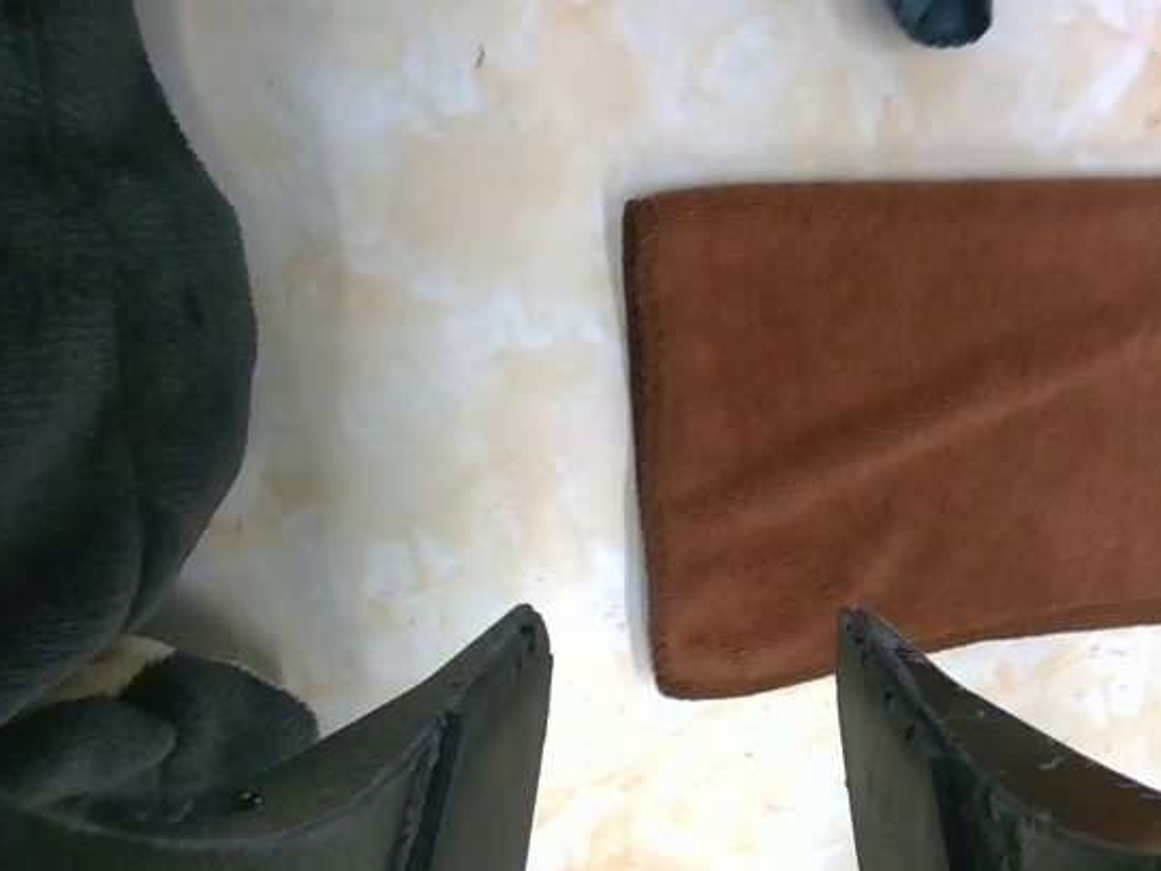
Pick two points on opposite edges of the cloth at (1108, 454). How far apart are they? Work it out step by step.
True size ≈ 14.5 cm
Edges: (1102, 180), (1112, 625)
Apparent size = √((1112 - 1102)² + (625 - 180)²) = 445 px
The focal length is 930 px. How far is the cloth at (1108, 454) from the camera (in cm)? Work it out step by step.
Distance from the camera = focal length × true size / apparent size = 930 × 14.5 / 445 = 30.3 cm
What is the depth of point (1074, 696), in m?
0.317
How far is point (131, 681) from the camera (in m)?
0.194
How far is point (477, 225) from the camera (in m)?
0.249
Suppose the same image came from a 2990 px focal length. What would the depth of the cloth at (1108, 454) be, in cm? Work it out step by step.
Distance from the camera = focal length × true size / apparent size = 2990 × 14.5 / 445 = 97.4 cm
